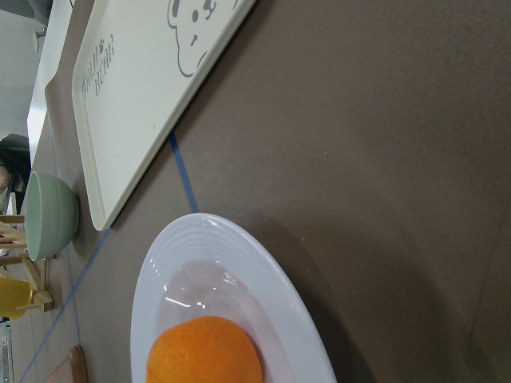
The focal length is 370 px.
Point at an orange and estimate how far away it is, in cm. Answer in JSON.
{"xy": [208, 349], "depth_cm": 20.8}
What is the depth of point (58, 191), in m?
0.53
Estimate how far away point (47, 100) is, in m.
0.73
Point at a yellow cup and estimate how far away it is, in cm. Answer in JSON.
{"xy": [17, 291], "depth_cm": 68.8}
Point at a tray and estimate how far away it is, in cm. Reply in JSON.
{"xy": [148, 53], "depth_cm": 36.8}
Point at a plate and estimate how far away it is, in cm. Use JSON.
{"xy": [204, 267], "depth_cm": 24.0}
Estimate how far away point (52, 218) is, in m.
0.51
